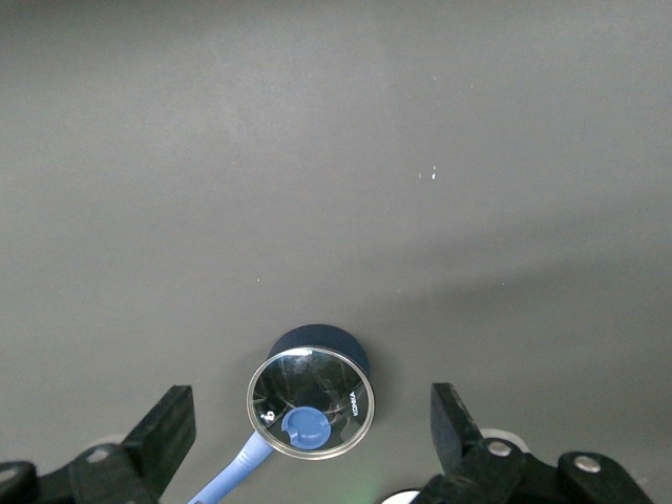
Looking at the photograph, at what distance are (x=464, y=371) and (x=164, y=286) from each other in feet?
1.534

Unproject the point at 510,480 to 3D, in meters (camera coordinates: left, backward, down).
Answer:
(-0.040, -0.094, 0.052)

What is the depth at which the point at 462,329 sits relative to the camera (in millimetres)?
595

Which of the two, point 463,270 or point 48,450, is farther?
point 48,450

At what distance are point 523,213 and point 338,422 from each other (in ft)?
1.237

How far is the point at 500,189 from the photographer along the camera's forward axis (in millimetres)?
542

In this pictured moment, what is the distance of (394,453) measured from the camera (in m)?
0.655

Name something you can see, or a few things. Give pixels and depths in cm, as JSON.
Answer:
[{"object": "blue saucepan", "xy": [310, 404], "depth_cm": 52.9}]

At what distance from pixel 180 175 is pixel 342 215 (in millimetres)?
231

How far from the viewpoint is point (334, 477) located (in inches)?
26.52

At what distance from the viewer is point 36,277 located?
2.003 ft

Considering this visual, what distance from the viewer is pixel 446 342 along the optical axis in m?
0.602

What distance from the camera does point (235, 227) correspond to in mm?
575

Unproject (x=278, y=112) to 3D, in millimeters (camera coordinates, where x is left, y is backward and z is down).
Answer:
(79, -532, -188)

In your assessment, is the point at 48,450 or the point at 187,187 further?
the point at 48,450

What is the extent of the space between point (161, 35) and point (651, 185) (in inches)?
26.21

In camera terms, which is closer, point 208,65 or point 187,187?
point 208,65

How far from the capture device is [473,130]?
525mm
